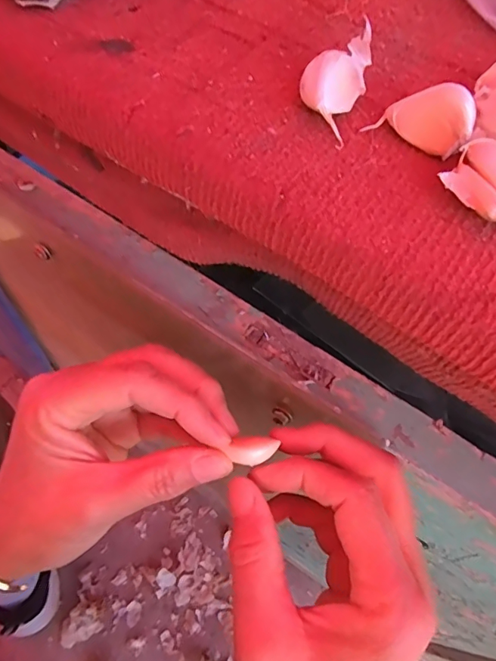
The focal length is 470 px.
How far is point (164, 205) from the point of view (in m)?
0.236

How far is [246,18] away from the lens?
8.33 inches

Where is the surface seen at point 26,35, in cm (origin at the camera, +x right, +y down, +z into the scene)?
(-9.3, -12.4, 19.7)

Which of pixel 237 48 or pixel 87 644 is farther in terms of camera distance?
pixel 87 644

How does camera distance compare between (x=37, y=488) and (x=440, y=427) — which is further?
(x=440, y=427)

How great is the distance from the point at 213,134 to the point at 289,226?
0.156ft

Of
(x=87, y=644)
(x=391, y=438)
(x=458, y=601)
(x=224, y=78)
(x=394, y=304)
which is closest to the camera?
(x=394, y=304)

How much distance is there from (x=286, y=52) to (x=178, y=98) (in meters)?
0.055

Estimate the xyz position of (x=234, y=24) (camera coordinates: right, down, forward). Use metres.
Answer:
(-0.006, -0.136, 0.208)

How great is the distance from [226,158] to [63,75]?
0.271 feet

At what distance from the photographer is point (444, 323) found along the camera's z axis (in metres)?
0.158

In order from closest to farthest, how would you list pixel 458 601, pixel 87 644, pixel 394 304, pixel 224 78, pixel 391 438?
pixel 394 304
pixel 224 78
pixel 391 438
pixel 458 601
pixel 87 644

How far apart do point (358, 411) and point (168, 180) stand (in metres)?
0.148

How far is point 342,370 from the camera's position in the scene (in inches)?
10.06

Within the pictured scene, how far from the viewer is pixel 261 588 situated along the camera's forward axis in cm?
18.0

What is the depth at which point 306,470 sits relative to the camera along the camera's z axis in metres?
0.200

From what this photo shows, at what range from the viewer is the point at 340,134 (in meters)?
0.179

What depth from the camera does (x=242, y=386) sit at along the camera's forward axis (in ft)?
0.895

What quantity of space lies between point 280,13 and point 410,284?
14.7cm

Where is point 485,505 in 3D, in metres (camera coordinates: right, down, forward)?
(0.115, 0.085, 0.227)

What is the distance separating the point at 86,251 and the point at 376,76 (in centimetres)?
18.2

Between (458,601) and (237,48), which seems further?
(458,601)

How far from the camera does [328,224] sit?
0.164 metres
